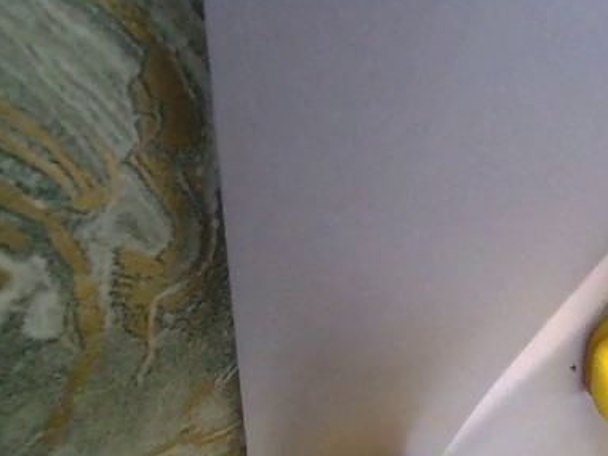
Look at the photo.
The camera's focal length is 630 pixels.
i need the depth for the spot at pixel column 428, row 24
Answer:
74 millimetres
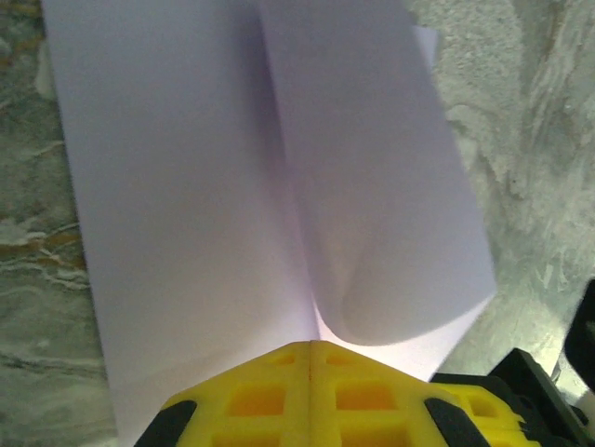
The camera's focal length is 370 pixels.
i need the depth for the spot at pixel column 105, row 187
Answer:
66 millimetres
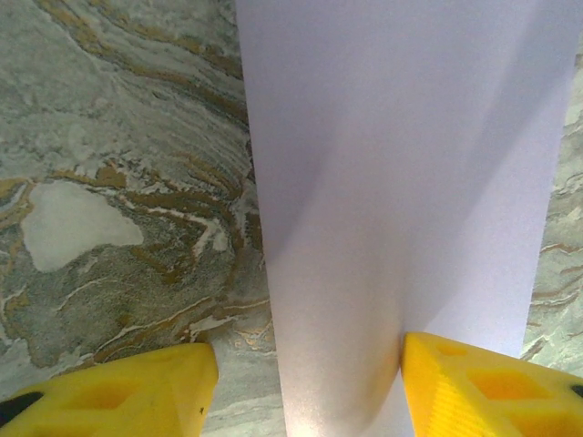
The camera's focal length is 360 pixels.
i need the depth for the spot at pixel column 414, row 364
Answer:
84 millimetres
